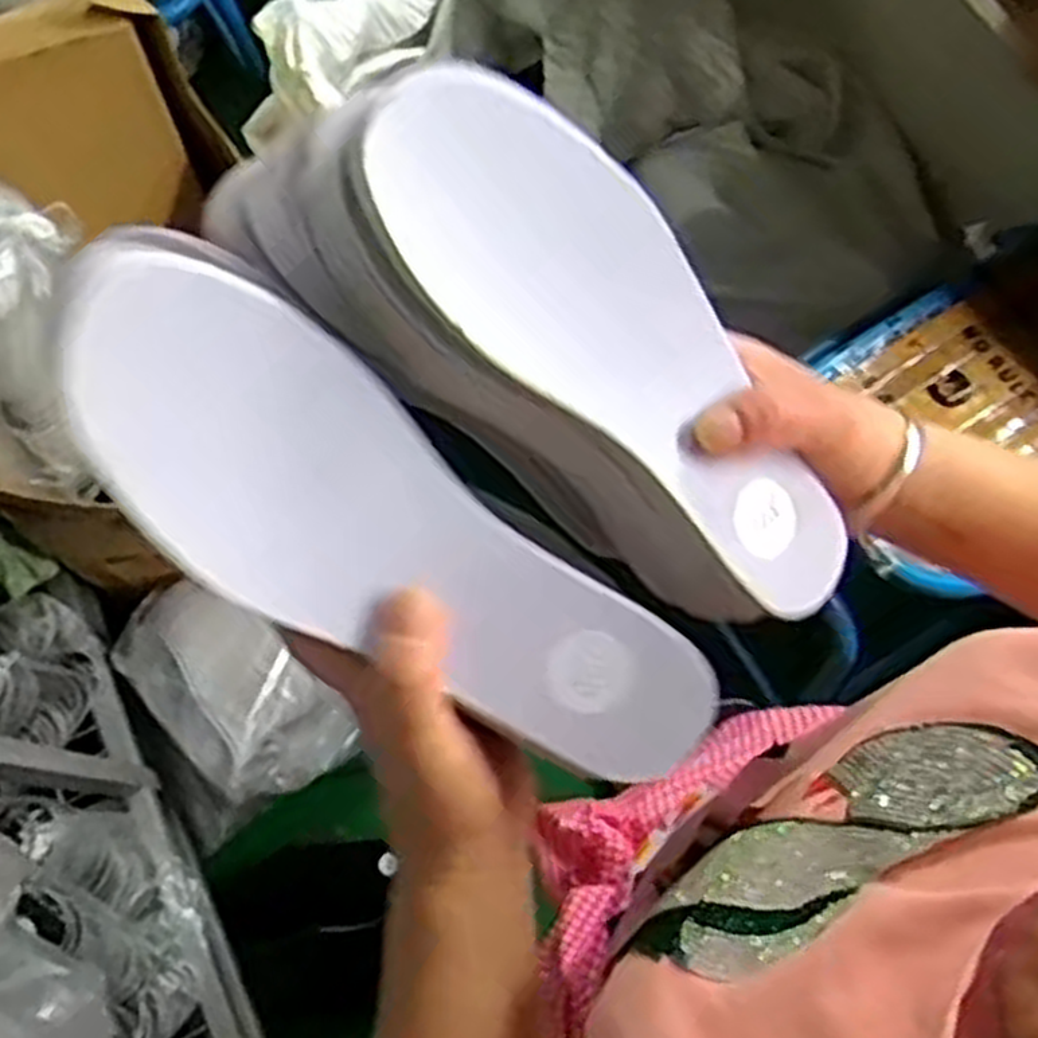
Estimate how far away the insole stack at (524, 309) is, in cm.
37.8
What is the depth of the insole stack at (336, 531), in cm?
31.8
